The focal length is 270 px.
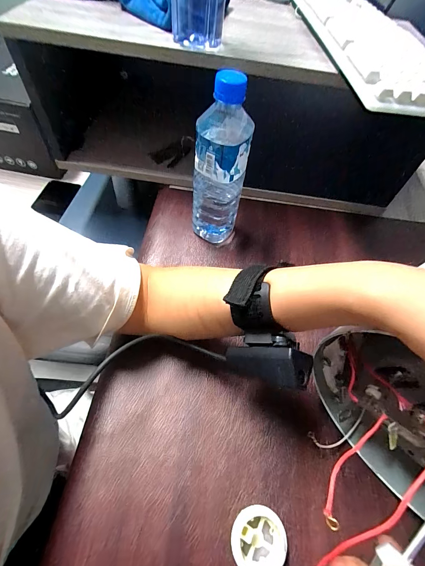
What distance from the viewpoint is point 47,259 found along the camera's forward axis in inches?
8.53

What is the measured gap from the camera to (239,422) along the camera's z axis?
299 mm

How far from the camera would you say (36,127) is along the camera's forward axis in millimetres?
536

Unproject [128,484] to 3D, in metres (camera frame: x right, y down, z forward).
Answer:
(-0.082, 0.195, 0.264)

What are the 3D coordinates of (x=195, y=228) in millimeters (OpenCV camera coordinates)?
(-26, -86, 427)

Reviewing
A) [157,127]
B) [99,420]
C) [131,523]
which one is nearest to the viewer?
[131,523]

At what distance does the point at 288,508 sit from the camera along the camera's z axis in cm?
26.2

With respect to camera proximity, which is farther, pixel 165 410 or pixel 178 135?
pixel 178 135

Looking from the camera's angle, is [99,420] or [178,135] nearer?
[99,420]

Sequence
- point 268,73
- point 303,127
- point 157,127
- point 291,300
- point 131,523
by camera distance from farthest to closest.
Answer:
point 157,127 > point 303,127 > point 268,73 > point 131,523 > point 291,300

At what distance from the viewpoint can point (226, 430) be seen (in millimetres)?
293

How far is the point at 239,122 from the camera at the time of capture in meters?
0.317

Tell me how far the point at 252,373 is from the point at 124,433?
15.3cm

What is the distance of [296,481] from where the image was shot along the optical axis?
275 millimetres

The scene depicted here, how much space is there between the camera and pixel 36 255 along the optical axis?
0.212 m

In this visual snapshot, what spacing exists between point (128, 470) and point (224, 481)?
9.6 centimetres

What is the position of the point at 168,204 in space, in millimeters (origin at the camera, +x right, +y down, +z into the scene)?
(-75, -135, 470)

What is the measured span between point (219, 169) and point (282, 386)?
0.868 ft

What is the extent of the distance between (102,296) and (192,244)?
20.8 cm

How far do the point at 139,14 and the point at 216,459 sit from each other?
562mm

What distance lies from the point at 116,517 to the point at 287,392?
0.206m

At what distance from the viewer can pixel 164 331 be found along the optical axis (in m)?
0.275

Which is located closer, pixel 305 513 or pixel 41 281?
pixel 41 281
